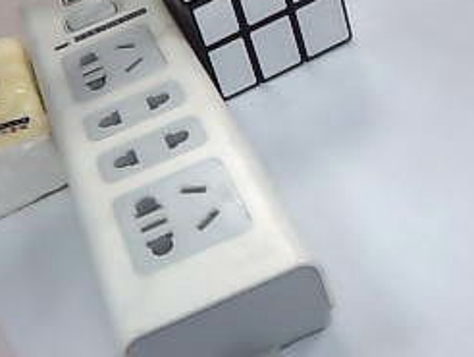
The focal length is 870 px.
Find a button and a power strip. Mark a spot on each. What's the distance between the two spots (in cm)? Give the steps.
Button: at (93, 12), depth ≈ 34.2 cm
Power strip: at (212, 282), depth ≈ 22.2 cm
Offset across the image ≈ 10.0 cm
Depth offset = 34.2 − 22.2 = 12.0 cm
Distance = √(offset across the image² + depth offset²) = √(10.0² + 12.0²) = 15.6 cm
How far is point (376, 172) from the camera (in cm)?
28.5
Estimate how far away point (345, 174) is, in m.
0.289
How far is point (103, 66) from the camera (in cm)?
31.1
